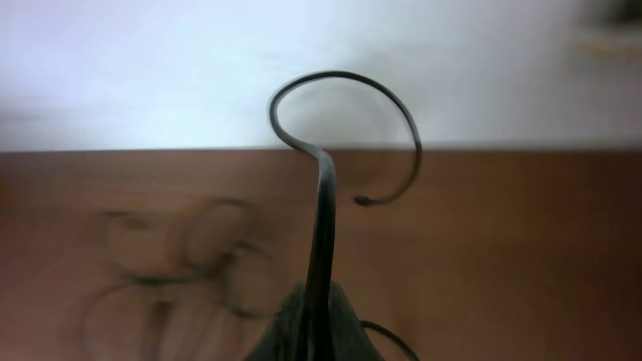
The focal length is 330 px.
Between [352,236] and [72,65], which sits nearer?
[352,236]

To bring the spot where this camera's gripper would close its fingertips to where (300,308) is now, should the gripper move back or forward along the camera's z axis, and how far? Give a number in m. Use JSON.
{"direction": "back", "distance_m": 0.021}

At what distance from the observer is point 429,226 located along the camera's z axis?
0.469m

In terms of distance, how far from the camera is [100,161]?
77.7 centimetres

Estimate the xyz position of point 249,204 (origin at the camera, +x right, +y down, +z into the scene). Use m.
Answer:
(-0.123, 0.044, 0.582)

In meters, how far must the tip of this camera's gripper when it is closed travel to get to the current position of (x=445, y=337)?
0.366

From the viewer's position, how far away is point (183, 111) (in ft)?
1.966

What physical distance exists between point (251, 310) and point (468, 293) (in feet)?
0.979

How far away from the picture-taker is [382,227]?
0.488 metres

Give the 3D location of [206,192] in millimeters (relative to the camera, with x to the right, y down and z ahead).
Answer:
(-216, 24, 627)

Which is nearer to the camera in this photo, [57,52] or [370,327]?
[370,327]

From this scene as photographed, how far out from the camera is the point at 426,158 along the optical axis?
53.0 centimetres

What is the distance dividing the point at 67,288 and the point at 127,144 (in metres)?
0.322

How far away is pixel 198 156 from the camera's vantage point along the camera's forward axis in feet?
2.258

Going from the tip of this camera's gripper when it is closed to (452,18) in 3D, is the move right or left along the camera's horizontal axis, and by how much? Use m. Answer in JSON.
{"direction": "right", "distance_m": 0.148}

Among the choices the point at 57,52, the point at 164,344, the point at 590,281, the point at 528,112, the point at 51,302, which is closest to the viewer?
the point at 590,281

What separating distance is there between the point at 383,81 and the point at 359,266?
26.1cm

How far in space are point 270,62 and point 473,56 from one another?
26.5cm

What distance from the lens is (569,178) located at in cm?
45.0

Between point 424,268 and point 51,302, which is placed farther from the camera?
point 51,302

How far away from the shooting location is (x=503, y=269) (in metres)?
0.411

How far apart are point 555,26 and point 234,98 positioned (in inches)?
17.26

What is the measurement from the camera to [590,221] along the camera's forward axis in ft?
1.355

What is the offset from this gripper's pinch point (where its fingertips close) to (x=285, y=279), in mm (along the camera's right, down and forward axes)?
(-49, 114, 390)

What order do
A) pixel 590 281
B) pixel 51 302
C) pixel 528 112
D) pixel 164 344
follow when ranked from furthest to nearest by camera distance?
pixel 51 302 → pixel 164 344 → pixel 528 112 → pixel 590 281

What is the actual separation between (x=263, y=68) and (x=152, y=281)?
39.6 centimetres

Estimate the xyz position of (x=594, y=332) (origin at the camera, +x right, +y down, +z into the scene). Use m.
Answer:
(0.302, 0.167, 0.353)
